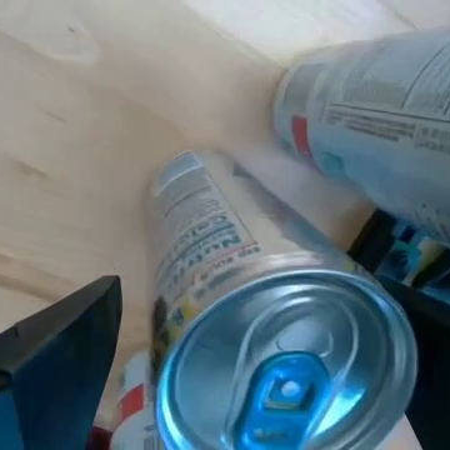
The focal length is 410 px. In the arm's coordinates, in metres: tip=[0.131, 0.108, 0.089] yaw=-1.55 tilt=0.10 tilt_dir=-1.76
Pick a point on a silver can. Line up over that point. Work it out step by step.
Silver can: at (283, 356)
Where the gripper would land: (251, 293)
Gap right in the picture ≈ 0.000 m
Gap up in the picture ≈ 0.006 m (measured parallel to the ground, though from here the point appears below the landing spot)
Picture right, in the arm's axes = (cos(yaw), sin(yaw)) = (cos(-1.55), sin(-1.55)) = (0.021, -1.000)
Picture up, in the arm's axes = (-sin(yaw), cos(yaw)) = (1.000, 0.021)
Move = gap right × picture right + gap up × picture up = 0.000 × (0.021, -1.000) + 0.006 × (1.000, 0.021) = (0.006, 0.000) m
Goal = tip + move = (0.131, 0.108) + (0.006, 0.000) = (0.137, 0.108) m
Length of the move = √(0.006² + 0.000²) = 0.006 m
Already lined up (within 0.02 m)? 0.006 < 0.02, so yes
